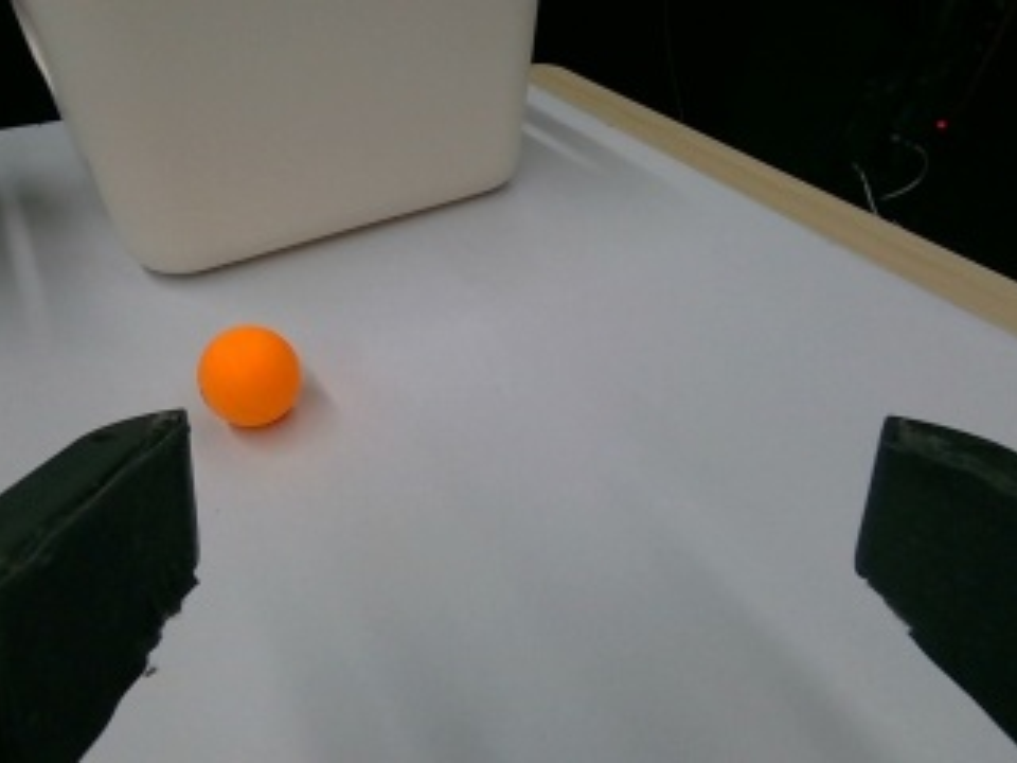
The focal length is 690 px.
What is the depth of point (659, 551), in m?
0.236
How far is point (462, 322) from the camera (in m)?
0.337
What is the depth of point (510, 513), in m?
0.249
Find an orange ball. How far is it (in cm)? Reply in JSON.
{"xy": [249, 376], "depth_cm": 25.9}
